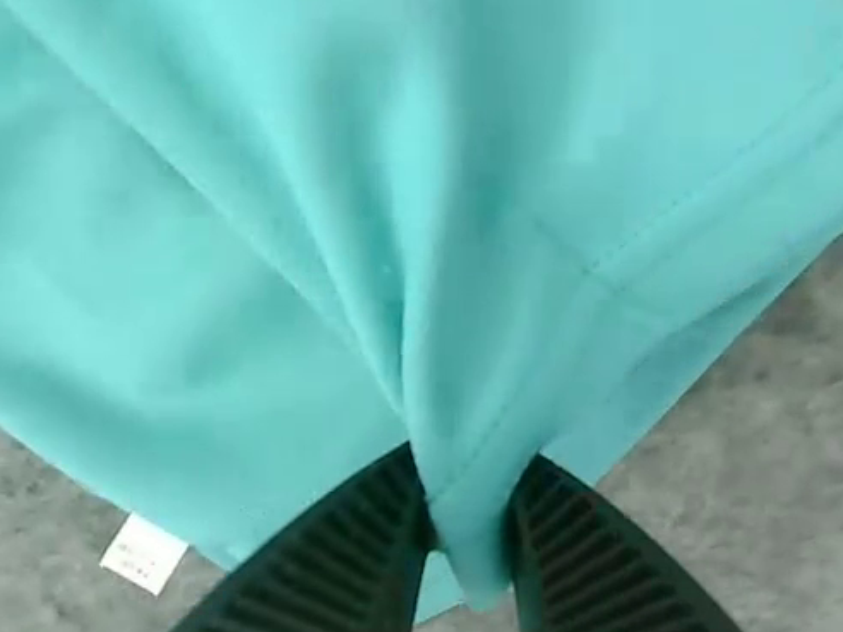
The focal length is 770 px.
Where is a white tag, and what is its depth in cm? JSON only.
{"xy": [143, 555], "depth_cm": 18.7}
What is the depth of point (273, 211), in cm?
13.5
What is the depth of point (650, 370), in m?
0.145
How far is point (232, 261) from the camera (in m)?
0.142
